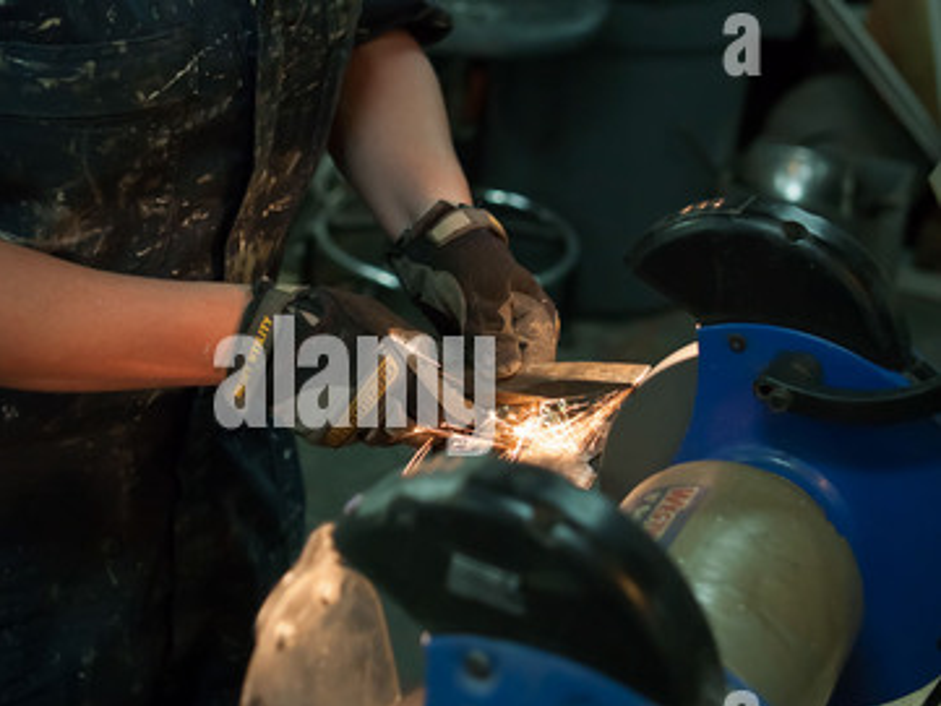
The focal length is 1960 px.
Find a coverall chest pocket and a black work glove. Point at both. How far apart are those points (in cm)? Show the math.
Coverall chest pocket: at (79, 141), depth ≈ 115.6 cm
Black work glove: at (334, 371), depth ≈ 119.9 cm
Offset across the image ≈ 20.2 cm
Depth offset = 119.9 - 115.6 = 4.3 cm
Distance = sqrt(offset across the image^2 + depth offset^2) = sqrt(20.2^2 + 4.3^2) = 20.7 cm
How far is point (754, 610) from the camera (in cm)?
100.1
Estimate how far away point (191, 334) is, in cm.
117.1
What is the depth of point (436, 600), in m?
0.891
